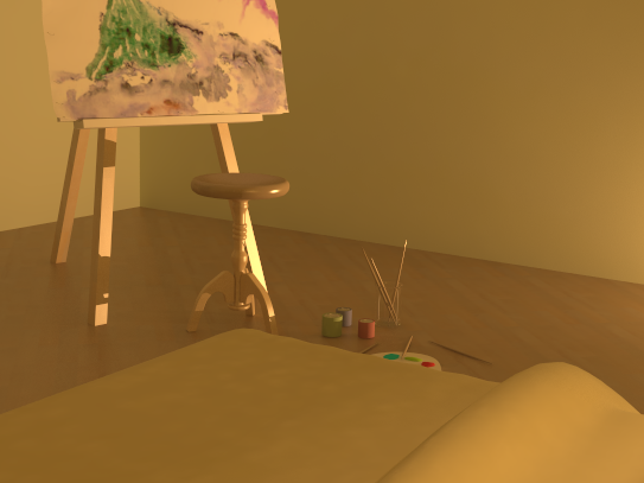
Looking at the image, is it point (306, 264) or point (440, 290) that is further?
point (306, 264)

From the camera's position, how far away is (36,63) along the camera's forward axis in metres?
5.56

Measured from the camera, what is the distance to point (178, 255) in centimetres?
507

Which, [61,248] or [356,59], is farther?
[356,59]

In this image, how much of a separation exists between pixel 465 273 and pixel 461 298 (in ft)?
1.54

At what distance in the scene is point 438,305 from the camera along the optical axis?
4.28 metres

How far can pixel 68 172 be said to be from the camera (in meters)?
4.67

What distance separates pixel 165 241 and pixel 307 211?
791 millimetres

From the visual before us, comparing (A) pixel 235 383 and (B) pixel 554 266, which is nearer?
(A) pixel 235 383

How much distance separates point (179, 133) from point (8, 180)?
102 cm

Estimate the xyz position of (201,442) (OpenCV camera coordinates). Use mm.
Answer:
(-196, 327, 1747)

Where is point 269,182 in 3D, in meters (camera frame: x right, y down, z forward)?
(-0.19, -0.21, 3.83)

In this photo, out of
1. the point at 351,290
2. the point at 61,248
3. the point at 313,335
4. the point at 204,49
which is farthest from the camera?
the point at 61,248

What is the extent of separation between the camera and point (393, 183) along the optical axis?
17.6ft

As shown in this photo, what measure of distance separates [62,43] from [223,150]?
79 centimetres

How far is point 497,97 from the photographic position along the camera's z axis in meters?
4.98

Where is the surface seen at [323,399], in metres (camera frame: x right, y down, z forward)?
(0.00, 0.29, 1.96)

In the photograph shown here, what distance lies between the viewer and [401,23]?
17.1 feet

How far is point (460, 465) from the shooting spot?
1.53 m

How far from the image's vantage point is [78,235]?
547 cm

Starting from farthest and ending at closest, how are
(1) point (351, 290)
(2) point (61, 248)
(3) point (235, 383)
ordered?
(2) point (61, 248), (1) point (351, 290), (3) point (235, 383)

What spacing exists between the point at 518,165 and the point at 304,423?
3358 millimetres

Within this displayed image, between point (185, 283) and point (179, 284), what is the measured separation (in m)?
0.03
